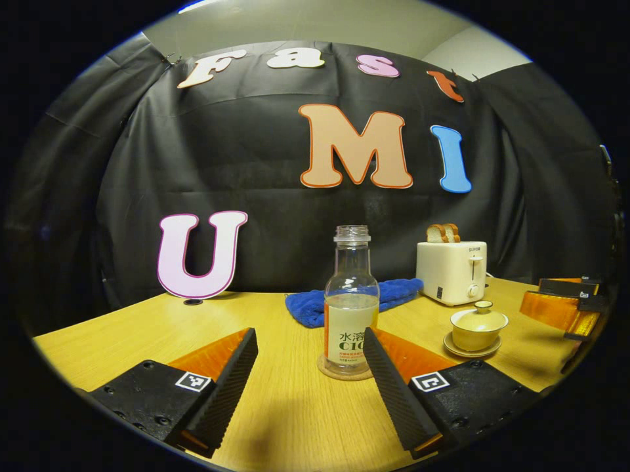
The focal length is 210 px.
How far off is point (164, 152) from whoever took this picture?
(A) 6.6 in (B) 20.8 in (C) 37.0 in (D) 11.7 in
B
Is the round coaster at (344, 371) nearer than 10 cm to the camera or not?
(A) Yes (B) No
B
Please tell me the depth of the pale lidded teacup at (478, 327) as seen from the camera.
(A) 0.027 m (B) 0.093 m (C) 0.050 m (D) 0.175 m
D
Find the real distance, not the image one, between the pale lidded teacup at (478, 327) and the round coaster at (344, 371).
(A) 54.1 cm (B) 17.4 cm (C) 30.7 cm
B
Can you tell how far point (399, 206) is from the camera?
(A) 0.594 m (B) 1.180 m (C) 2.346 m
A
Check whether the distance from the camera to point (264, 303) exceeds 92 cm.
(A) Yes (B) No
B
